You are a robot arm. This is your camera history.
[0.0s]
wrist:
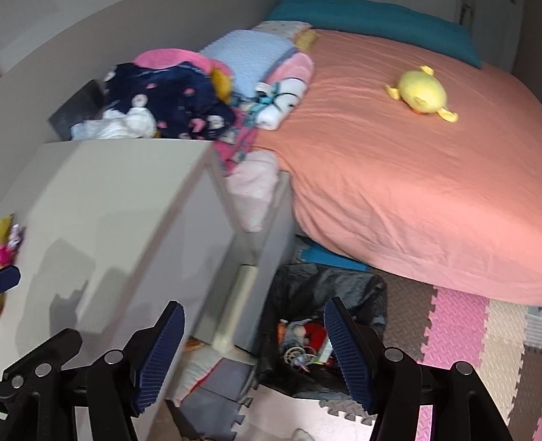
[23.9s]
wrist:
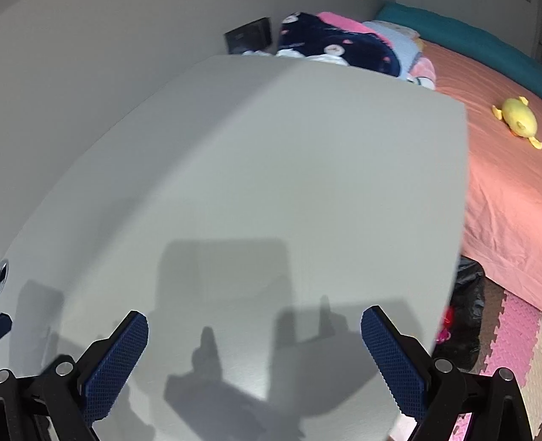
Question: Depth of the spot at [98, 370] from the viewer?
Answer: 5.7 cm.

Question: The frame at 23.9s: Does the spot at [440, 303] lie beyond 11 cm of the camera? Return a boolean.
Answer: True

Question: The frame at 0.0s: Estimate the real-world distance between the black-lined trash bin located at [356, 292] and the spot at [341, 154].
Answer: 37.8 cm.

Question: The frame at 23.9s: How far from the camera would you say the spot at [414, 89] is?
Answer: 30.5 cm.

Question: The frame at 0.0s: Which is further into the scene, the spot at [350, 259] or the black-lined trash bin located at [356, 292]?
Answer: The spot at [350, 259].

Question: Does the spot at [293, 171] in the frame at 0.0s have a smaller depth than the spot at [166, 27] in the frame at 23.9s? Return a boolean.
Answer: False

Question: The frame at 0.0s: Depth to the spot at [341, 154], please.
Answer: 64.1 cm.

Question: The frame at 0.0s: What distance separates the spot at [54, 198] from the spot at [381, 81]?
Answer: 107.6 cm.

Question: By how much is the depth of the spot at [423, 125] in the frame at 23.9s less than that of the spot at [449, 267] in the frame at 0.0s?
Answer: 43.9 cm.

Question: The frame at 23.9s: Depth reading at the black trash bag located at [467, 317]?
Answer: 57.9 cm.

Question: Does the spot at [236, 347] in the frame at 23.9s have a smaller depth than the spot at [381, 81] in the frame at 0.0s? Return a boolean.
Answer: True

